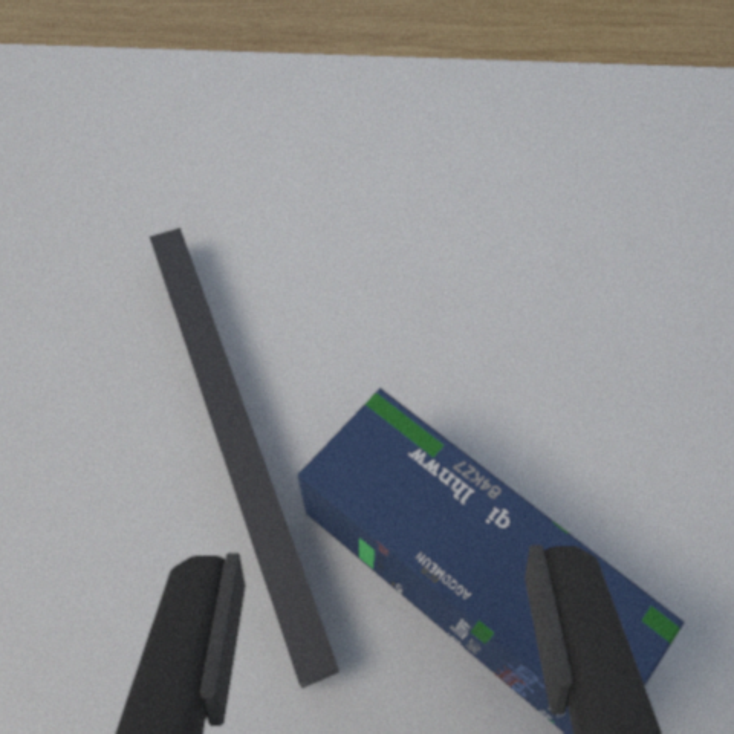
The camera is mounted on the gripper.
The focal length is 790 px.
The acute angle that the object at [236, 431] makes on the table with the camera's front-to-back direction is 22°.
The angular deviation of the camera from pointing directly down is 27°.
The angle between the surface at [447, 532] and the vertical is 90°.
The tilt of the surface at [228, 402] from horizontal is 0°.
